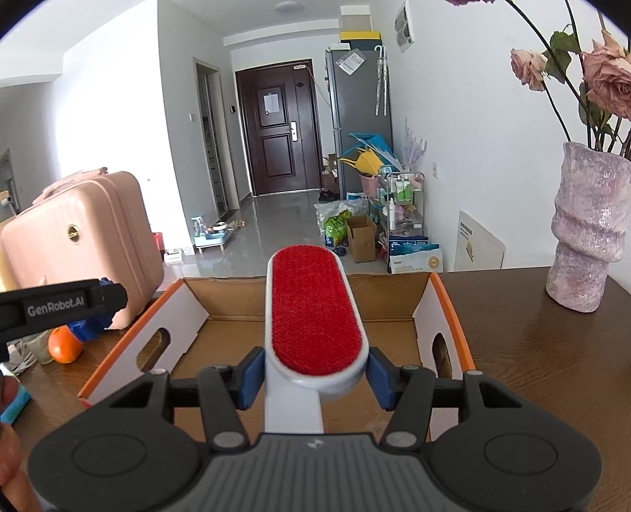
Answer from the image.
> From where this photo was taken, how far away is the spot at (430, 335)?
about 291 mm
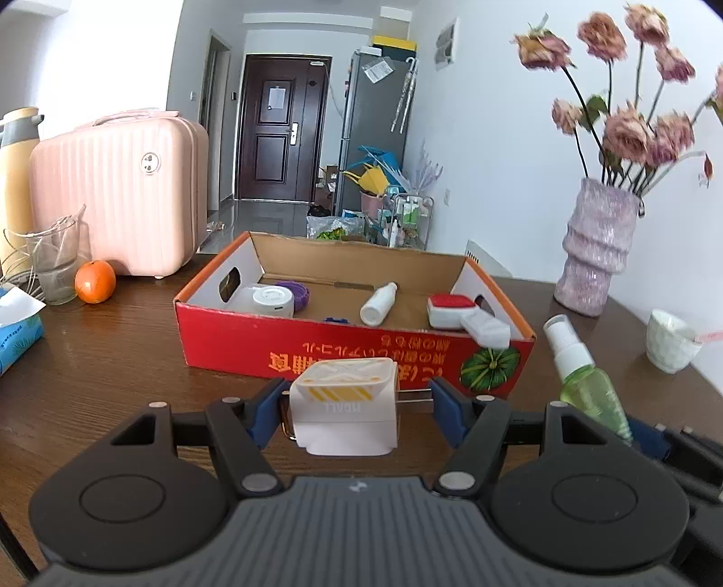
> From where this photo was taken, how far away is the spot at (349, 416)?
about 123 mm
